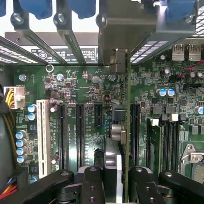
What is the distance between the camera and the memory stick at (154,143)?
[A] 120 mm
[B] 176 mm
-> [B] 176 mm
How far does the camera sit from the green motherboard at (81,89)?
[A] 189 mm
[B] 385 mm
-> [A] 189 mm
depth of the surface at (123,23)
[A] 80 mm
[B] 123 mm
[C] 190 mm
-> [A] 80 mm
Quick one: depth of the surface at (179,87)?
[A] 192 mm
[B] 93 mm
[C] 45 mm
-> [A] 192 mm
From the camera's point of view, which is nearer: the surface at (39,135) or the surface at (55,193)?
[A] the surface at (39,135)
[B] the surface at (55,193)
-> [B] the surface at (55,193)
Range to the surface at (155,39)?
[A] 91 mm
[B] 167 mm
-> [A] 91 mm
